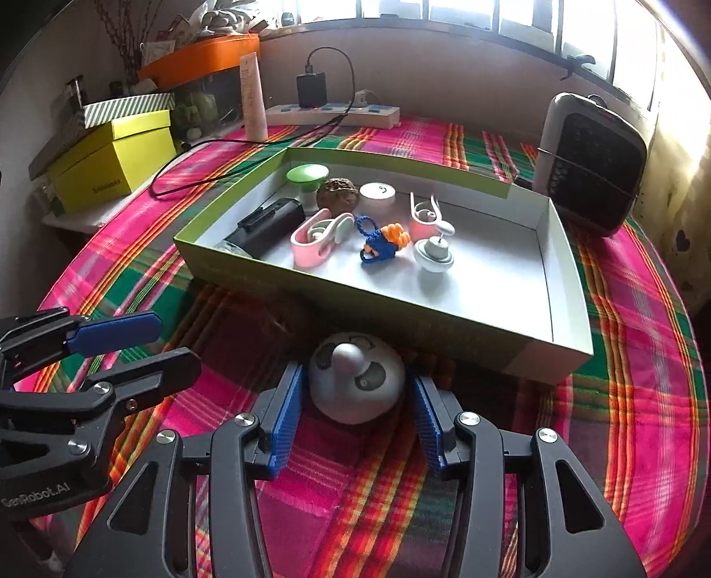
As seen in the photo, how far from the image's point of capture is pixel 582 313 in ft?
0.342

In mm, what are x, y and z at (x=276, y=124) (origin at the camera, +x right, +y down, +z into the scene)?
(-139, -312, 408)

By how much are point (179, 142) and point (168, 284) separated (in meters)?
0.432

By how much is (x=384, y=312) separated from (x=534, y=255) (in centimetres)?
14.4

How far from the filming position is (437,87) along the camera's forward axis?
1.330 ft

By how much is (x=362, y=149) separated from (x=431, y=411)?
301 mm

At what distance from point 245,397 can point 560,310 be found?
0.601 ft

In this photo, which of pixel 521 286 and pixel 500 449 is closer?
pixel 500 449

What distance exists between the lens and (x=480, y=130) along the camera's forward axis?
1.331ft

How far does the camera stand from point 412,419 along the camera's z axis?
112 mm

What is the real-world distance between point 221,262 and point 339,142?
25.4 cm

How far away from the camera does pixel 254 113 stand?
0.311 metres

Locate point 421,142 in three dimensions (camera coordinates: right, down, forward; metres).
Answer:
(0.092, -0.212, 0.325)

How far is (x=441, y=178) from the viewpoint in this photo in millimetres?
200

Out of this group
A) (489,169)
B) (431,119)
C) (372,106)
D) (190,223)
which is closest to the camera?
(190,223)

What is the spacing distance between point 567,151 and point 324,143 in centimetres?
28.8

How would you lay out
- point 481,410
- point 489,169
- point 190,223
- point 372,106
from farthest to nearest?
point 372,106, point 489,169, point 190,223, point 481,410

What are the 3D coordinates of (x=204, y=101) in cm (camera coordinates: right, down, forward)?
(-29.9, -39.2, 38.0)

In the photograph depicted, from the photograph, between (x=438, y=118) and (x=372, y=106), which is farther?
(x=438, y=118)

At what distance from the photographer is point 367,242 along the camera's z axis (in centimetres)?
16.5

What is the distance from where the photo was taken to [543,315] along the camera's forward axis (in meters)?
0.142

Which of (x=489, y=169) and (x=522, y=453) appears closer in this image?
(x=522, y=453)

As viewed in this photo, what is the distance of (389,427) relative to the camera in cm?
11.1
